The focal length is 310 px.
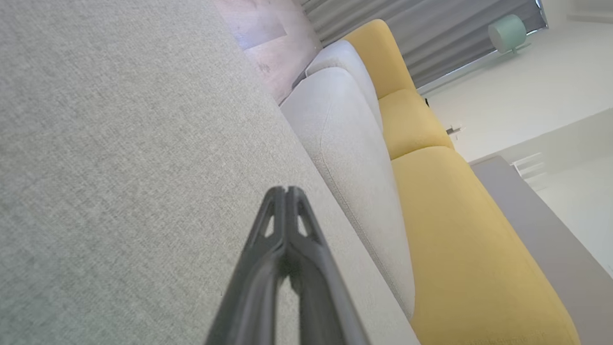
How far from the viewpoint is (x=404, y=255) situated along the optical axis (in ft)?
2.90

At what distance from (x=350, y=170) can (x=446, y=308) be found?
1.595 ft

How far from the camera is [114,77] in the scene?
0.548 feet

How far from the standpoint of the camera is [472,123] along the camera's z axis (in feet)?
7.61

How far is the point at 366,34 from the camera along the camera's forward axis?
2.68 m

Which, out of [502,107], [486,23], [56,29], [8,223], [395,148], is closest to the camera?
[8,223]

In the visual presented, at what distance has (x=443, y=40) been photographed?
337.0cm

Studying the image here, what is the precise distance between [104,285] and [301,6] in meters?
3.68

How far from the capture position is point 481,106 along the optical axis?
8.112 ft

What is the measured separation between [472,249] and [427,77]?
9.828 ft

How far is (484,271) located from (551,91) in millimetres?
1878

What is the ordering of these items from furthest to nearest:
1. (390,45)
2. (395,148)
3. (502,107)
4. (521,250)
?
1. (390,45)
2. (502,107)
3. (395,148)
4. (521,250)

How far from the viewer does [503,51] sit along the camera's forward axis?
2903mm

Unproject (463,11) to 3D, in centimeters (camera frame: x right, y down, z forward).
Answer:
(158.7, -163.9, 322.8)

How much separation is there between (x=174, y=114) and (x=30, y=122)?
0.09 m

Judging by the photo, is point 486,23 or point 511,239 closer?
point 511,239

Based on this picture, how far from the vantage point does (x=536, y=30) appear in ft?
10.61

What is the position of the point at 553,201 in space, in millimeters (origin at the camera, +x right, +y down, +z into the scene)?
(1333, 157, 1741)

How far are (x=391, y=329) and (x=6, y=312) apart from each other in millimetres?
445

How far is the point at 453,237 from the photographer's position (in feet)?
3.51

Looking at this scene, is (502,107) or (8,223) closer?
(8,223)

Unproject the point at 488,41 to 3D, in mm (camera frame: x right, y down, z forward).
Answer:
(1885, -1360, 3326)

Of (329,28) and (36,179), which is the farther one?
(329,28)
